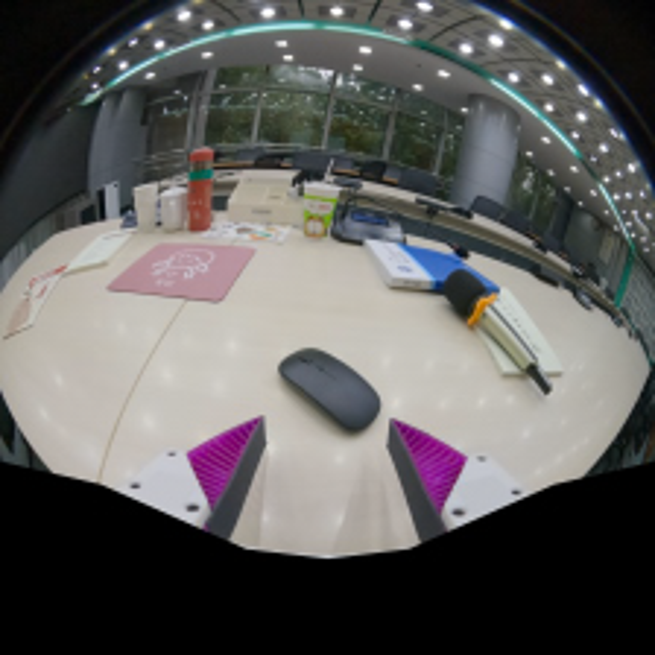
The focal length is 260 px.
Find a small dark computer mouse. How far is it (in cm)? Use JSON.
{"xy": [320, 375], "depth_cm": 24.6}
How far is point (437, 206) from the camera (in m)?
1.581
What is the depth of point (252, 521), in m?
0.143
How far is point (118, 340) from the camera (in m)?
0.252
